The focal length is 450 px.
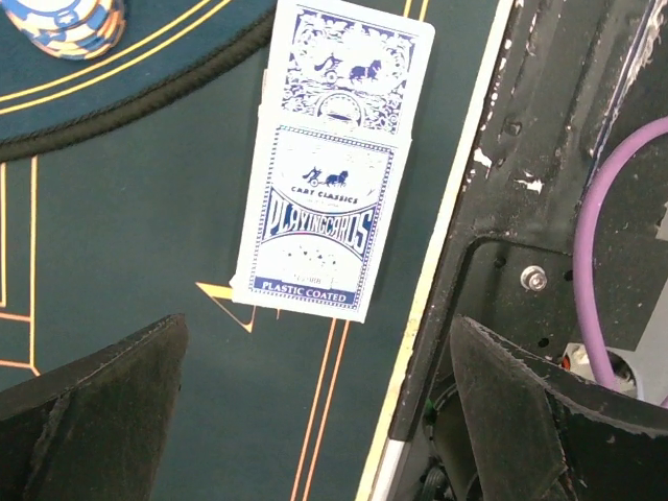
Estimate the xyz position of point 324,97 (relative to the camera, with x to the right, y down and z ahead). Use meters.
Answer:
(-0.004, -0.064, 0.189)

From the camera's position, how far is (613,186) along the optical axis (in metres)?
0.224

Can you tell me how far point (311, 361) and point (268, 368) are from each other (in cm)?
2.4

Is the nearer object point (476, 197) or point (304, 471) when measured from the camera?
point (476, 197)

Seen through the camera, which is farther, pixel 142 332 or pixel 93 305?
pixel 93 305

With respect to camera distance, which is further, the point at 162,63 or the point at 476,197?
the point at 476,197

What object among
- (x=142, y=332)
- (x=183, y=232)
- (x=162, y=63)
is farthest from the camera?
(x=183, y=232)

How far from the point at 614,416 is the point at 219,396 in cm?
21.6

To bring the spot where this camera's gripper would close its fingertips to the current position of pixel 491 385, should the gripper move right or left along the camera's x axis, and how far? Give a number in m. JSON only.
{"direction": "right", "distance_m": 0.044}

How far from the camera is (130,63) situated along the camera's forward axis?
192 mm

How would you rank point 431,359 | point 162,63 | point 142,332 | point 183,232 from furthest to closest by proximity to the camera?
point 431,359 → point 183,232 → point 162,63 → point 142,332

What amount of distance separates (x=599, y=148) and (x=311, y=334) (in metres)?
0.175

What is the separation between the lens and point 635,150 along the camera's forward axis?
21.4cm

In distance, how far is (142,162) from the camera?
0.207 meters

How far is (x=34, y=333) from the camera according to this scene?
229 millimetres

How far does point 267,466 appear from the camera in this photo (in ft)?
0.874

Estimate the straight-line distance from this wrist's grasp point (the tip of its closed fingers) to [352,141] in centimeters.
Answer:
8.7

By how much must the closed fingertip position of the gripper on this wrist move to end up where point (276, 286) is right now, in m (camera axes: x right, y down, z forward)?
(-0.022, -0.009, 0.063)

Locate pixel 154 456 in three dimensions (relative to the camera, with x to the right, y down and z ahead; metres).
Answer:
(-0.049, 0.056, 0.122)

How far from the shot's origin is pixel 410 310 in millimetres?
242

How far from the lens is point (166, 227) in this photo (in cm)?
21.7

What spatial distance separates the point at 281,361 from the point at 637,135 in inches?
8.44

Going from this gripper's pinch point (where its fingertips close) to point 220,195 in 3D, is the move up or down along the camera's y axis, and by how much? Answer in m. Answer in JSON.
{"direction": "up", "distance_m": 0.051}

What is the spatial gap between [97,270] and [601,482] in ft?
0.729

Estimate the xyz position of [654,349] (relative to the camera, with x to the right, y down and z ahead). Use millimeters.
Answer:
(190, 58, 258)

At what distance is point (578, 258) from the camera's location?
0.734 ft

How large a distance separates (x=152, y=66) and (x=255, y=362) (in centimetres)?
15.3
